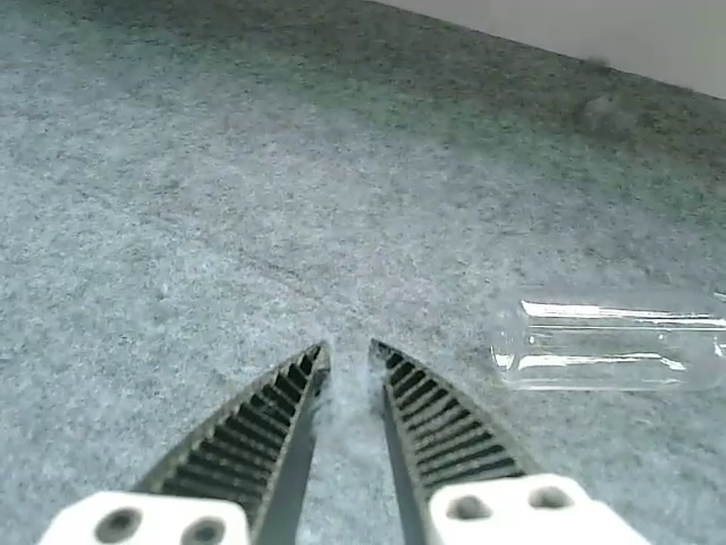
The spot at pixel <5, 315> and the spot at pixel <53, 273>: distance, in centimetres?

2.7 centimetres

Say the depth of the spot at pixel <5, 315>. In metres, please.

0.224 metres

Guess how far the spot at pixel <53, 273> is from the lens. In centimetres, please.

23.8 centimetres

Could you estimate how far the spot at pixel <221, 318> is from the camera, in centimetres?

22.7 centimetres

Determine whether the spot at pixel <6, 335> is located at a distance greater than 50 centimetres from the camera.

No

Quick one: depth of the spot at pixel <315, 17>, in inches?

15.6 inches

